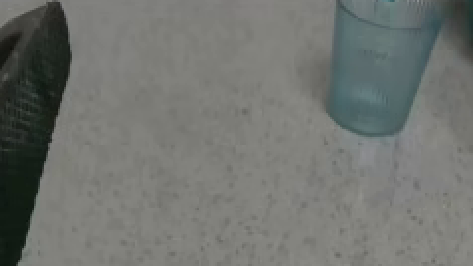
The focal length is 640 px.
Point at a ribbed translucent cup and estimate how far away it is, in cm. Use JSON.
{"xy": [384, 78], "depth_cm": 49.3}
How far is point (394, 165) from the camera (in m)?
0.50
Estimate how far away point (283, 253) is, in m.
0.42
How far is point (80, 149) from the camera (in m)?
0.49
